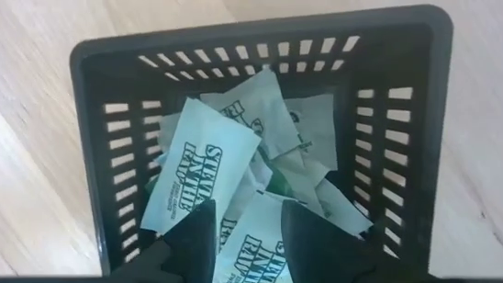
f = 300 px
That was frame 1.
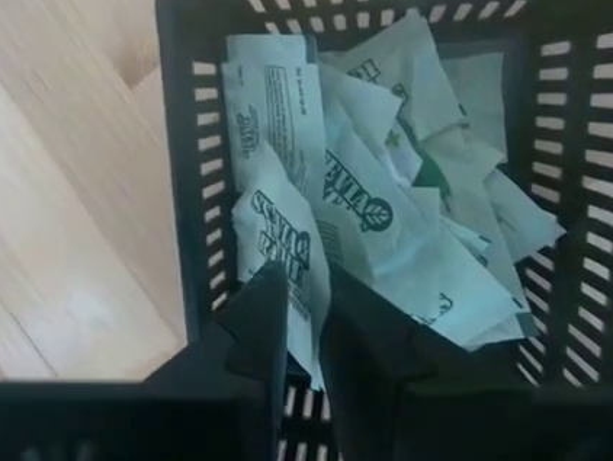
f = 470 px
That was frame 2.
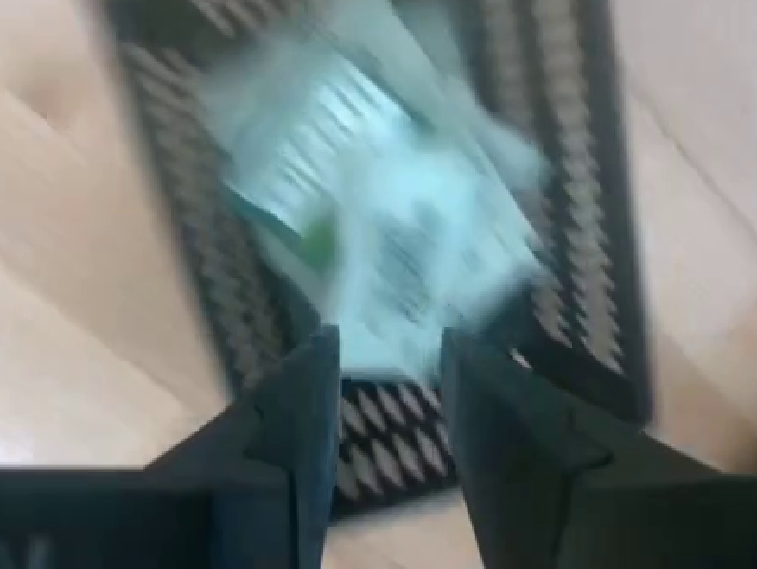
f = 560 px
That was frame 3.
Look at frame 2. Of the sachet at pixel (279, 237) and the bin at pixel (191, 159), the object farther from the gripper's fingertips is the bin.
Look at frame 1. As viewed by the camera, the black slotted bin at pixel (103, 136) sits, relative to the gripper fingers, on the left.
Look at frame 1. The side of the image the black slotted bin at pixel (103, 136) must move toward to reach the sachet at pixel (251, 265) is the right.
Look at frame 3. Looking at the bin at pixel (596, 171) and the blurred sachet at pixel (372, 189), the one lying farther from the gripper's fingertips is the bin.
